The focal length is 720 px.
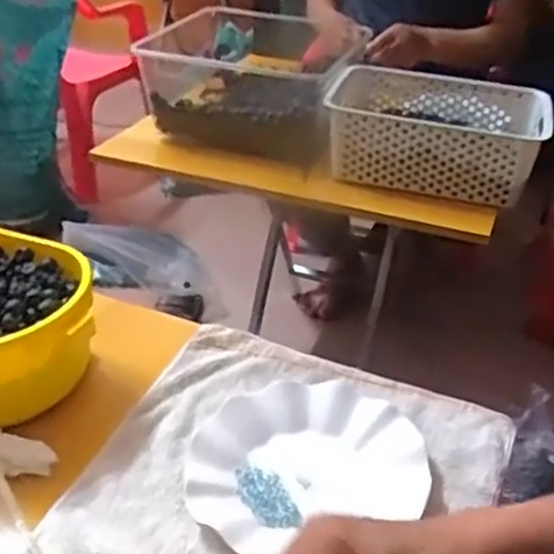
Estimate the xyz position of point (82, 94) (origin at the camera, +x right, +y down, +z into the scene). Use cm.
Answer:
(-50.6, -47.4, 194.6)

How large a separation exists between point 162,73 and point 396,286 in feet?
2.40

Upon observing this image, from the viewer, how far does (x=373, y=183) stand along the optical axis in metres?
1.02

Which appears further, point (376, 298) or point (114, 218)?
point (114, 218)

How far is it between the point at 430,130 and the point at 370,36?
0.42 m

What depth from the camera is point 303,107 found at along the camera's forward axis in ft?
3.43

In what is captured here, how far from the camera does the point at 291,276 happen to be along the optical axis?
1.65 m

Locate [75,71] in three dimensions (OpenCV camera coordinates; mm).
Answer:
(-642, -655, 2388)

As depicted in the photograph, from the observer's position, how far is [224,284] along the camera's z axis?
7.060 ft

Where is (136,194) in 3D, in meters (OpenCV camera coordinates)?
(-0.375, -0.220, 1.988)

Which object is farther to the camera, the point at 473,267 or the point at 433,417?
the point at 473,267

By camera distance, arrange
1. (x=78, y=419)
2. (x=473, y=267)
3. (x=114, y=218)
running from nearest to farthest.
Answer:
1. (x=78, y=419)
2. (x=473, y=267)
3. (x=114, y=218)

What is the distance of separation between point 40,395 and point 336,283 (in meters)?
1.06

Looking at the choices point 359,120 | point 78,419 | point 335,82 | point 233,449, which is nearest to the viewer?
point 233,449

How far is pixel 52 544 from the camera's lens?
51.5 cm

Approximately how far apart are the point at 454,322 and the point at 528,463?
45.2 cm

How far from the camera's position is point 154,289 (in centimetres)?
212.5

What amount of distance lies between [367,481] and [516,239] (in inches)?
54.89

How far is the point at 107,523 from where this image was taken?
0.52 m

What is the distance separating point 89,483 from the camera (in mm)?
562

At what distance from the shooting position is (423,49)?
1.47m

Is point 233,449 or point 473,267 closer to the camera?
point 233,449

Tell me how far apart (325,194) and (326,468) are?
490mm
